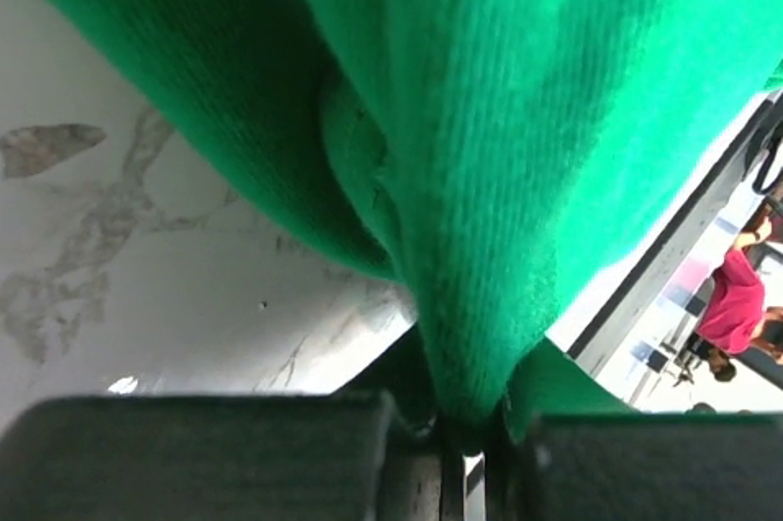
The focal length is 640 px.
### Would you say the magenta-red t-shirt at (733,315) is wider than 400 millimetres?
no

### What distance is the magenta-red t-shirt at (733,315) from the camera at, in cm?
I'd say 265.7 centimetres.

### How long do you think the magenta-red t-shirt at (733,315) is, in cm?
Around 38.7 centimetres, longest side.

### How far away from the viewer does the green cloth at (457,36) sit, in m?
It's roughly 0.059 metres from the lens.

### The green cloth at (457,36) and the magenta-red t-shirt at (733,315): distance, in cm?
It comes to 284.0 centimetres.

